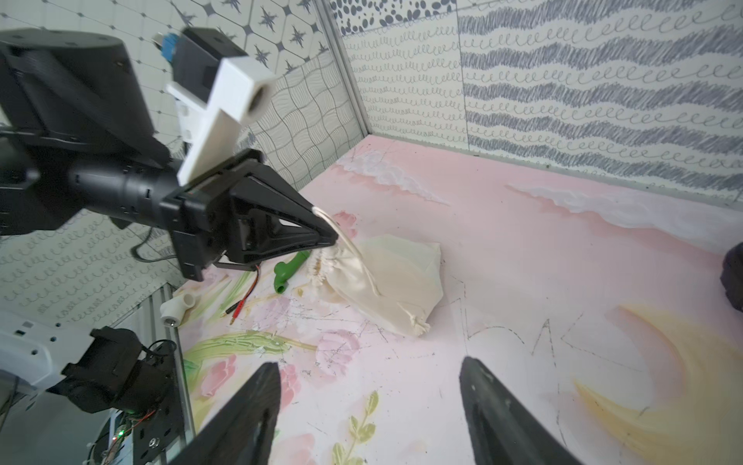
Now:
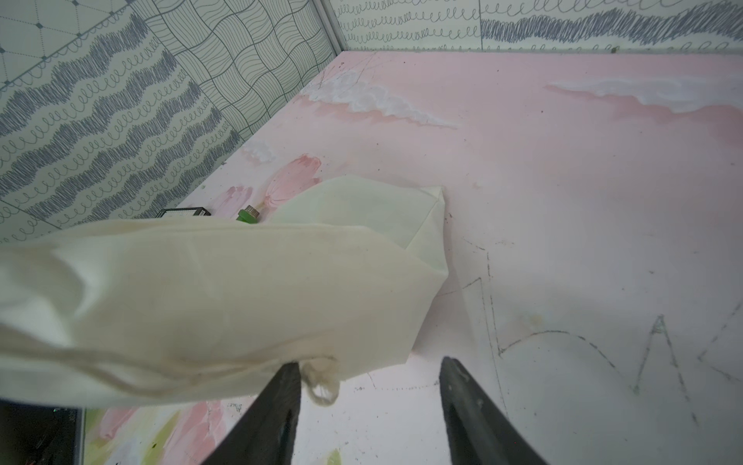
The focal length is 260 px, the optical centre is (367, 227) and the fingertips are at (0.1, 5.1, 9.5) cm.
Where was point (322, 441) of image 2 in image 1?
[366, 387]
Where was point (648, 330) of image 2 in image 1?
[541, 326]
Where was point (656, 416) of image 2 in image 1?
[539, 364]
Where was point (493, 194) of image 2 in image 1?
[470, 250]
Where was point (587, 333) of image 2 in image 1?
[513, 327]
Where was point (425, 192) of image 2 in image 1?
[429, 246]
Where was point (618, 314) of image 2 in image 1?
[528, 318]
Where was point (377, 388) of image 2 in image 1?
[398, 357]
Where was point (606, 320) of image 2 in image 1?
[522, 321]
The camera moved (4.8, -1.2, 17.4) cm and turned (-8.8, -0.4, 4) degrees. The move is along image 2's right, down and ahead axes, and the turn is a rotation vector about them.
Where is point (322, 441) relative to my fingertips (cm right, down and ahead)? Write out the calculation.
Match in image 1: (366, 387)
Lens distortion: small
Without the rotation = (366, 387) rotated by (8.8, 0.4, -4) degrees = (377, 336)
Disparity in y = 336 − 441 = -105 px
Pixels from centre = 336 − 227 = 109 px
Depth = (focal length × move down − pixels from centre × move ahead) ÷ disparity = (260 × (-1.2) − 109 × 17.4) ÷ (-105) = (-312 − 1896.6) ÷ (-105) = -2208.6 ÷ (-105) = 21.0 cm
Right of the camera ≈ -3.6 cm
Down from the camera ≈ 16.2 cm
Offset = (right, down, depth) − fingertips = (-3.6, 16.2, 21.0) − (0.1, 5.1, 9.5) = (-3.7, 11.1, 11.5) cm
Between the fingers? no
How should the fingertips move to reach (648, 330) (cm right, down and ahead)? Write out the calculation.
Match in image 1: (541, 326)
Lens distortion: small
Without the rotation = (541, 326) rotated by (8.8, 0.4, -4) degrees = (541, 271)
Disparity in x = 541 − 648 = -107 px
Pixels from centre = 541 − 367 = 174 px
Depth = (focal length × move right − pixels from centre × move ahead) ÷ disparity = (260 × 4.8 − 174 × 17.4) ÷ (-107) = (1248 − 3027.6) ÷ (-107) = -1779.6 ÷ (-107) = 16.6 cm
Right of the camera ≈ 18.0 cm
Down from the camera ≈ 6.2 cm
Offset = (right, down, depth) − fingertips = (18.0, 6.2, 16.6) − (0.1, 5.1, 9.5) = (17.9, 1.1, 7.1) cm
Between the fingers? no
